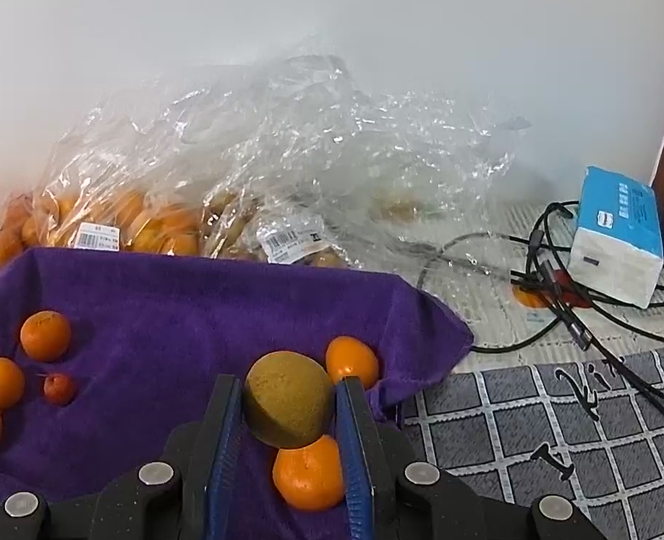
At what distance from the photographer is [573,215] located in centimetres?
43.5

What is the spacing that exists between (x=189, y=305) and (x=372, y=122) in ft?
0.680

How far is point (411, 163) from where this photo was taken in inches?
14.46

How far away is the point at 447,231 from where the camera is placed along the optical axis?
15.20 inches

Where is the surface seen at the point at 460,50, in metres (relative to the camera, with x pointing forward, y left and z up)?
(0.375, -0.126, 0.207)

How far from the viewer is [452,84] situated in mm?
397

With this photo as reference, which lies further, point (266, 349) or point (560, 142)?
point (560, 142)

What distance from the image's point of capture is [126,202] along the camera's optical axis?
1.243 feet

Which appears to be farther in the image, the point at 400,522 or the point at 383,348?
the point at 383,348

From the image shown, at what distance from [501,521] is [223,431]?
0.061 meters

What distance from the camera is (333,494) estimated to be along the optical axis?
8.08 inches

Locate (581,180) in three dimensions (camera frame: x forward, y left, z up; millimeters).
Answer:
(460, -297, 104)

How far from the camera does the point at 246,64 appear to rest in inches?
14.85

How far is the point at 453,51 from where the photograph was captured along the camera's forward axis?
37.6 centimetres

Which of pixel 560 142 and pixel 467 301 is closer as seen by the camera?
pixel 467 301

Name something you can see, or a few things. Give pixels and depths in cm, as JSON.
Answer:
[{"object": "mandarin", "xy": [309, 471], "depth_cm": 20.6}, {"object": "small brownish-green fruit", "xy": [289, 399], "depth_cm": 11.2}]

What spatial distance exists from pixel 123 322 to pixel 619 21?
557 millimetres

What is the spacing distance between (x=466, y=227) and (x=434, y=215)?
0.031 metres
